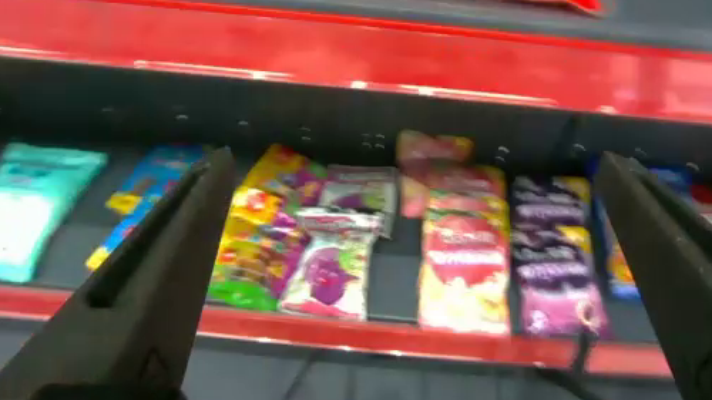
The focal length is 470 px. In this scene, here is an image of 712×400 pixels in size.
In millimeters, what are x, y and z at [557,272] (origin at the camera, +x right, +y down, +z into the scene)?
(271, 98, 620)

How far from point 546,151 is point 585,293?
0.234 metres

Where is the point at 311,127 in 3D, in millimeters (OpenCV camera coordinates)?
(-70, -114, 743)

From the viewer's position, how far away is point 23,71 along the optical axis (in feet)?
2.383

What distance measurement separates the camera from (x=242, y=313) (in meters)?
0.590

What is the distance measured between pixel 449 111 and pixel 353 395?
0.562 metres

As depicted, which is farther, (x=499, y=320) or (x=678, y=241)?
(x=499, y=320)

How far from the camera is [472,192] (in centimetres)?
68.5

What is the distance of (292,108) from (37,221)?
0.374 metres

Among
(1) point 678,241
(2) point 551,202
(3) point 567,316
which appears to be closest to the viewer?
(1) point 678,241

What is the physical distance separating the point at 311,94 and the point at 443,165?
0.230m

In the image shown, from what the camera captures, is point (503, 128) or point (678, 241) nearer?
point (678, 241)

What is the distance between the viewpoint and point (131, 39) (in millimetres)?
279

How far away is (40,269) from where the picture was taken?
2.084 feet

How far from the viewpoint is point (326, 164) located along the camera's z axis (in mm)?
772

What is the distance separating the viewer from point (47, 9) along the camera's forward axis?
0.909ft

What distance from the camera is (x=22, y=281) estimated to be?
62.6 centimetres
